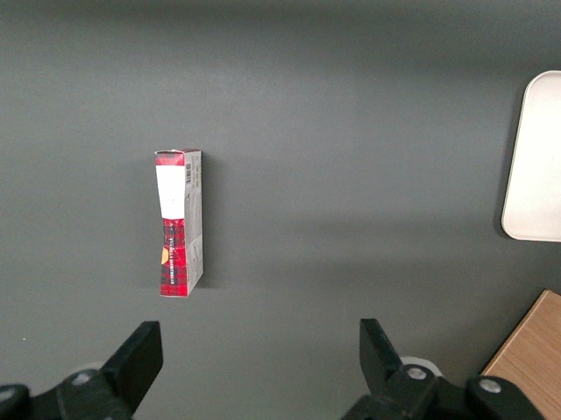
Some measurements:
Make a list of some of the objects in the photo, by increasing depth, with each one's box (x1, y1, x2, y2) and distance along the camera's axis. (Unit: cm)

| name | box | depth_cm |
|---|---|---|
| red and white box | [155, 149, 203, 298] | 43.2 |
| white plastic tray | [502, 71, 561, 242] | 54.6 |
| brown wooden board | [483, 290, 561, 419] | 55.2 |

